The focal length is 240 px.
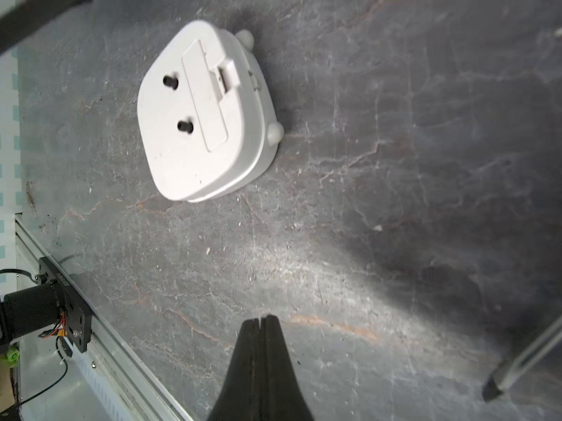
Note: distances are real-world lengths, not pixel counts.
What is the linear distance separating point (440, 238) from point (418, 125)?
50 millimetres

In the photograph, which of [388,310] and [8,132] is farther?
[8,132]

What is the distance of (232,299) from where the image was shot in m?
0.18

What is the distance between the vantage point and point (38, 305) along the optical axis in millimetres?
324

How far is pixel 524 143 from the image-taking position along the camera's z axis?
10.1 cm

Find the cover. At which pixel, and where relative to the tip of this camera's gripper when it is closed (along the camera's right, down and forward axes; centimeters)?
(207,105), offset (-3.4, -10.4, 3.3)

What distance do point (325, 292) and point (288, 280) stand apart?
25 millimetres

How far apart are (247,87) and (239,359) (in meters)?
0.12

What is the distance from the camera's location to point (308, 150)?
0.14 m

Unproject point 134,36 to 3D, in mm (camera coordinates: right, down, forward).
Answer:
(-146, -161, 217)

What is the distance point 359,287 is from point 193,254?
13.6 centimetres

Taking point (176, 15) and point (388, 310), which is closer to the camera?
point (388, 310)

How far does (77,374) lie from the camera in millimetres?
366

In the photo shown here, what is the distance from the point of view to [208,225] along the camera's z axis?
0.620 feet

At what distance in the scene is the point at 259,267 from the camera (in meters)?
0.17

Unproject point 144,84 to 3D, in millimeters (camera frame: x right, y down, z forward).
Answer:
(-96, -82, 154)

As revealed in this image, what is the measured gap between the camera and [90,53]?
0.26 meters

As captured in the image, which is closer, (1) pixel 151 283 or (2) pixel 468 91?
(2) pixel 468 91
